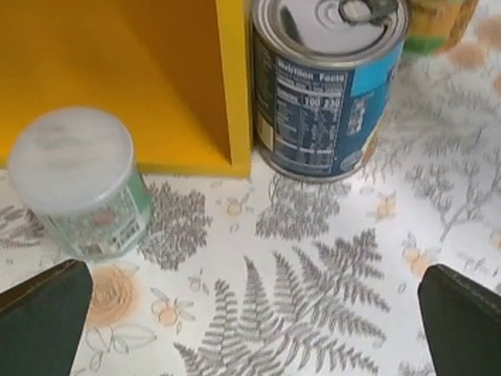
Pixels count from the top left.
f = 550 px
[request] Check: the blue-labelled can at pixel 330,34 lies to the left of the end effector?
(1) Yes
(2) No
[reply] (2)
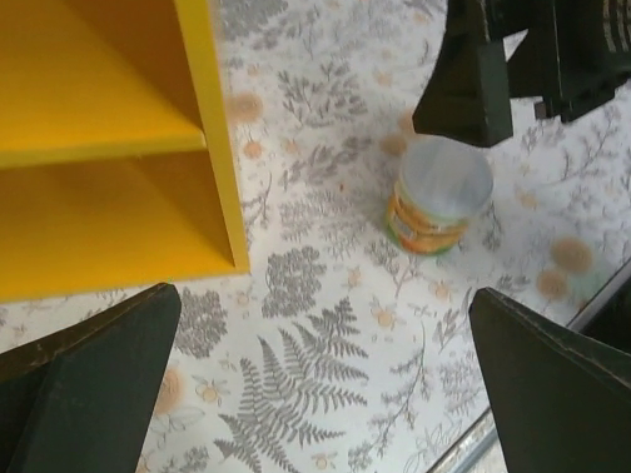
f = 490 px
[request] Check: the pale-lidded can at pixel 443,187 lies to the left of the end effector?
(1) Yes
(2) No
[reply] (2)
